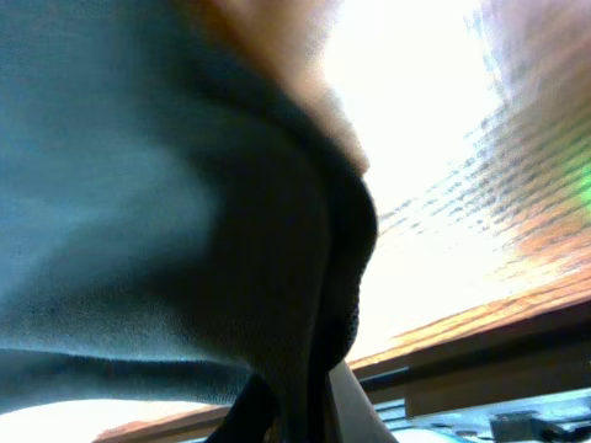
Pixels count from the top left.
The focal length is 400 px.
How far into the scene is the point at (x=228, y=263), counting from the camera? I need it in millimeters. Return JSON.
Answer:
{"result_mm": 110}
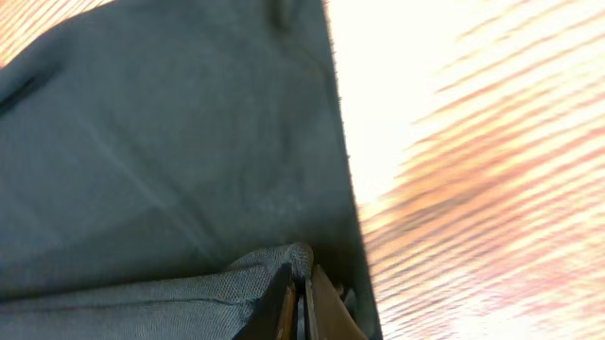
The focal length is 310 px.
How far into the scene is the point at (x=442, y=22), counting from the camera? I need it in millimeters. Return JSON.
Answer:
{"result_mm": 140}
